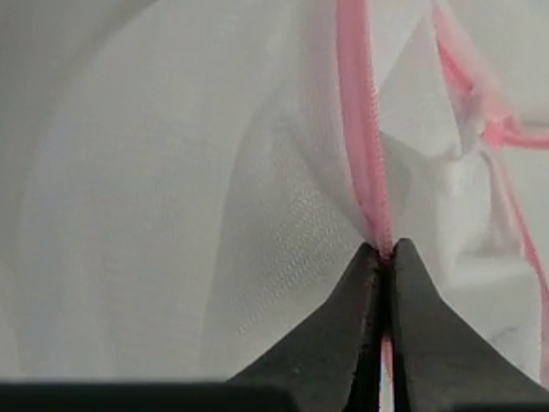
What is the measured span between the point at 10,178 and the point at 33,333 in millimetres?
44

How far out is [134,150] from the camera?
0.204 metres

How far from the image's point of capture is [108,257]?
218 mm

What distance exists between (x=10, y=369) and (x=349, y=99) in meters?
0.129

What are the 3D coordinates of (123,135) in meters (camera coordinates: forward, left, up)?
(0.207, 0.040, 0.019)

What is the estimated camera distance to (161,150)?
197 mm

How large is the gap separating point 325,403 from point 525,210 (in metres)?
0.305

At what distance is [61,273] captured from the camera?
21.8 cm

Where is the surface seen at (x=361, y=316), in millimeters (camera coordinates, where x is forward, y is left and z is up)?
(105, -12, -16)

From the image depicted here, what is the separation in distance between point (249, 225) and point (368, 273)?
0.159ft

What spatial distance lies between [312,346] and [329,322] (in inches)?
0.39

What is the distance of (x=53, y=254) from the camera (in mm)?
216

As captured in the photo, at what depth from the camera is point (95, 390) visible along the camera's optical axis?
0.123 ft

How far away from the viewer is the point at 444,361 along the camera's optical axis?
3.42 inches

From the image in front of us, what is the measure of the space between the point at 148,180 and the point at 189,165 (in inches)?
0.70

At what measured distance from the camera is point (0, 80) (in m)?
0.200

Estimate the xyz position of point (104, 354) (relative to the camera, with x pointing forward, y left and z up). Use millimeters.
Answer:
(227, 48, -43)

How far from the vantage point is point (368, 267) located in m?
0.130
